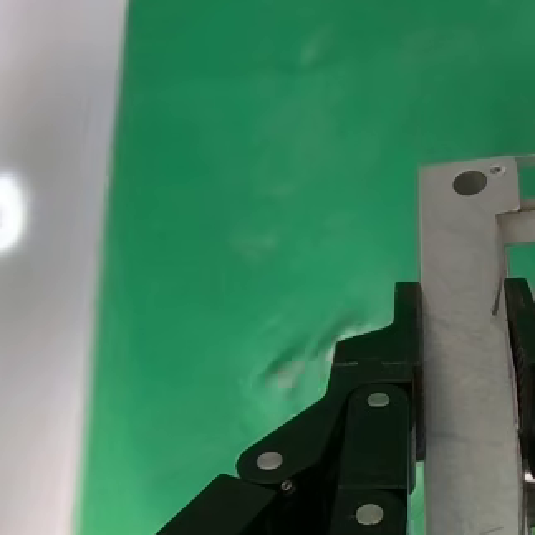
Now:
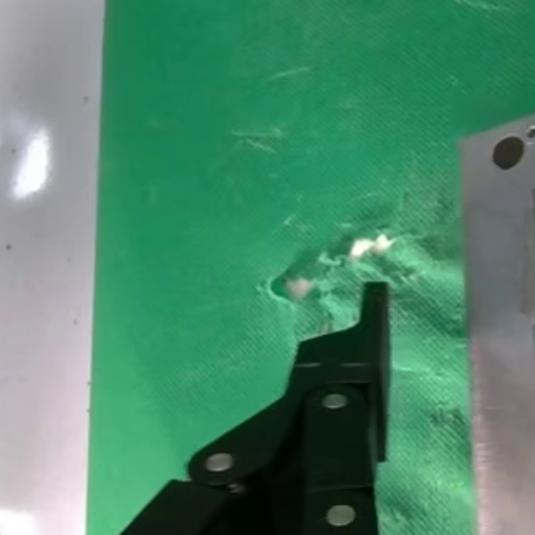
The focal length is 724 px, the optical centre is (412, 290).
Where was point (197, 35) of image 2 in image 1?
[199, 151]
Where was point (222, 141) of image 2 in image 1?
[217, 246]
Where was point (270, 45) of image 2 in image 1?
[265, 166]
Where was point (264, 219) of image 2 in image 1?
[252, 318]
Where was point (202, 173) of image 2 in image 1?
[197, 273]
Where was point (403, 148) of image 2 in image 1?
[380, 265]
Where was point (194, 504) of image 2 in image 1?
on the gripper
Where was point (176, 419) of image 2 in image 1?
[160, 497]
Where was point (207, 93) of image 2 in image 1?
[206, 202]
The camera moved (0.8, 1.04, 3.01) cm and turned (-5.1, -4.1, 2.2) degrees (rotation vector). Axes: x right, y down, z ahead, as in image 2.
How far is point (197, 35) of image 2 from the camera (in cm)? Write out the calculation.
In image 1: (199, 151)
Lens distortion: small
Corrected for the turn = (199, 151) rotated by (5.1, 4.1, -2.2) degrees = (244, 93)
Disparity in y = 93 − 35 = 58 px
Pixels from centre = 93 − 290 = -197 px
Depth = (focal length × move down − pixels from centre × move ahead) / disparity = (724 × 1.04 − (-197) × 3.01) / 58 = (752.96 − (-592.97)) / 58 = 1345.93 / 58 = 23.2 cm
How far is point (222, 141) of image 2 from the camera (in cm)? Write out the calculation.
In image 1: (217, 246)
Lens distortion: small
Corrected for the turn = (217, 246) rotated by (5.1, 4.1, -2.2) degrees = (267, 189)
Disparity in y = 189 − 141 = 48 px
Pixels from centre = 189 − 290 = -101 px
Depth = (focal length × move down − pixels from centre × move ahead) / disparity = (724 × 1.04 − (-101) × 3.01) / 48 = (752.96 − (-304.01)) / 48 = 1056.97 / 48 = 22.0 cm
